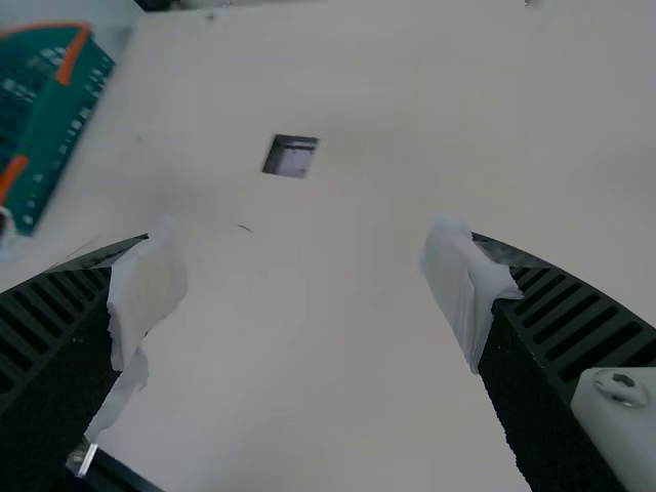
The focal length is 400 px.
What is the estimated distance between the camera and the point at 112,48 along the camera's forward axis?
2.425ft

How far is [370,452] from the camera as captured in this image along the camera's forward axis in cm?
34.3

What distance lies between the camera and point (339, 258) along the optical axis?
404 millimetres

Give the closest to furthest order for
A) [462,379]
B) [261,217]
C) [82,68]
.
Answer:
[462,379], [261,217], [82,68]

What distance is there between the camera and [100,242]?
54.1cm

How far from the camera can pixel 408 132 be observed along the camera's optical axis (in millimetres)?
415

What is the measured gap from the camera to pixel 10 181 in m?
0.57

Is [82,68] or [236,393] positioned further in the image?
[82,68]

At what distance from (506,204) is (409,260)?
0.327ft

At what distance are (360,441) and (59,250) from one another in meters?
0.50

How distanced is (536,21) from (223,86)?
0.38 meters

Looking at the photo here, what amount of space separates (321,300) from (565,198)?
9.32 inches

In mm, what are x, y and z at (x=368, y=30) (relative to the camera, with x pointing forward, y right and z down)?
(474, 47, -255)

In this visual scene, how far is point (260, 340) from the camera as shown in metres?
0.41

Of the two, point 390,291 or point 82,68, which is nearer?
point 390,291

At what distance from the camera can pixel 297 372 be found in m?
0.39

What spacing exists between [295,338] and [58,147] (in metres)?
0.50

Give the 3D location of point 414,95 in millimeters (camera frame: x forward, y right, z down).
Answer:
(425, 91, -158)

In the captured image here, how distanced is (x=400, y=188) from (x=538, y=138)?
13.2cm

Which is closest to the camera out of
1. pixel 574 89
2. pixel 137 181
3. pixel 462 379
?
pixel 462 379

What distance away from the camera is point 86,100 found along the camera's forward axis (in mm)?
631

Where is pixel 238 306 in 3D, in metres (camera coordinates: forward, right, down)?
(0.432, -0.097, 0.066)

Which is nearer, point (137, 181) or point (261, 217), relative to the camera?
point (261, 217)
